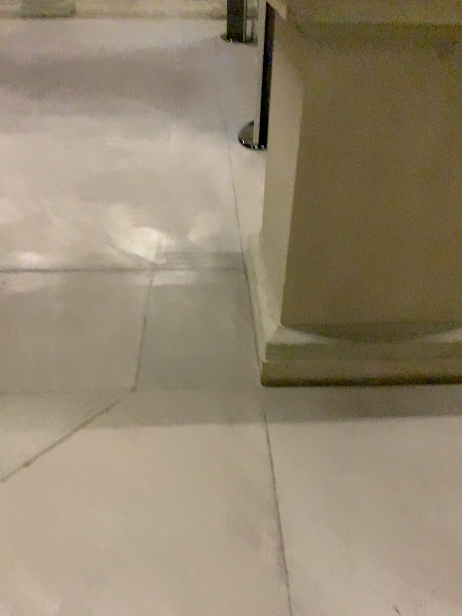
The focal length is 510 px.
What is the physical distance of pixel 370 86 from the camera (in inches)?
54.9

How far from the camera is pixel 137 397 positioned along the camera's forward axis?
194cm

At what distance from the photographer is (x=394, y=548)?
1.45 m

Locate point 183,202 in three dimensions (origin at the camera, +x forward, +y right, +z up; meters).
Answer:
(3.29, -0.30, 0.64)

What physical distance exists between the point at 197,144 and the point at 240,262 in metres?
1.81

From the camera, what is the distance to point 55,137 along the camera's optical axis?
436 cm

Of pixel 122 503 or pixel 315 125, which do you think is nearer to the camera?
pixel 315 125

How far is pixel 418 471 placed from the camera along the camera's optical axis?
1.67 meters

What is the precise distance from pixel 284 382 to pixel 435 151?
3.17ft

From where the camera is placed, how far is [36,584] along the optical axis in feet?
4.44

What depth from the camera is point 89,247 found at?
2.79m

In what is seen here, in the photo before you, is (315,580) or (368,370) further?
(368,370)

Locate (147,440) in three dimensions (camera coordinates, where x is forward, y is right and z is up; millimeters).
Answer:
(1741, -284, -473)

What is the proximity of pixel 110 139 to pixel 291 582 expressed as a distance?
3.78 m

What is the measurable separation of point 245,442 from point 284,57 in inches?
50.2

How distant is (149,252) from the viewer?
2.76 meters

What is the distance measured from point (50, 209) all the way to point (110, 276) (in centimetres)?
92

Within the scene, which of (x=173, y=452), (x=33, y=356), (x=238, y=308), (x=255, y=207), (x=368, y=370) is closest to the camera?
(x=173, y=452)

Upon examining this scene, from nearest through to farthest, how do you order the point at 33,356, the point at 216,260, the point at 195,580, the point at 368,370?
the point at 195,580, the point at 368,370, the point at 33,356, the point at 216,260

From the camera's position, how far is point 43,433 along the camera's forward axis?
1.75 meters

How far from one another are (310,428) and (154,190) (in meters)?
2.18

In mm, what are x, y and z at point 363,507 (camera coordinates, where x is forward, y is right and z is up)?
(1554, 405, -627)

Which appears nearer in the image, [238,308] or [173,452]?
[173,452]
